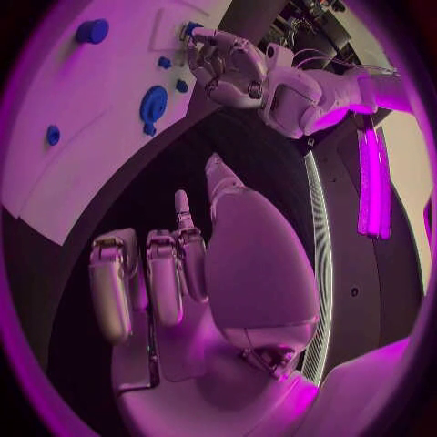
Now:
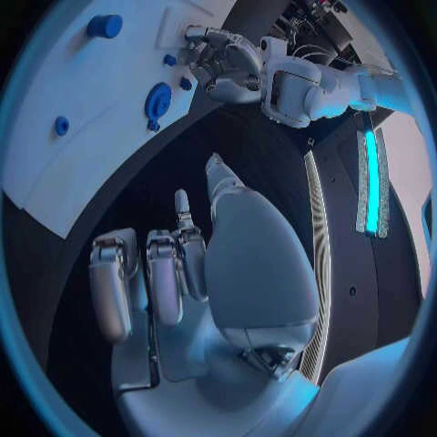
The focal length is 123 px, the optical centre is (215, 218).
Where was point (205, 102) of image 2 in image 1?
[203, 103]
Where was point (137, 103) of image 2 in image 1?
[132, 107]
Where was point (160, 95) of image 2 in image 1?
[156, 98]
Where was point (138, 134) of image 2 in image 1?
[134, 138]
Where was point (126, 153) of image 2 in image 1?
[122, 157]
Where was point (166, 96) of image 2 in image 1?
[162, 99]
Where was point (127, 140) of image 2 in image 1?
[124, 145]
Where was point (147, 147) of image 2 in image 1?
[144, 151]
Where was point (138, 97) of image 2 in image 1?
[133, 102]
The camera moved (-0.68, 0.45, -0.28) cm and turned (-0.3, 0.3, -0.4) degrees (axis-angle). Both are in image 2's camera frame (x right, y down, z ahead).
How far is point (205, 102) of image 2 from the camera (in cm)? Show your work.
In image 1: (203, 103)
Lens distortion: too large to triangulate
Depth by eye ≈ 38.2 cm
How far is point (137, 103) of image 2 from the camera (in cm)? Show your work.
In image 1: (132, 107)
Lens distortion: too large to triangulate
Depth by eye ≈ 13.6 cm
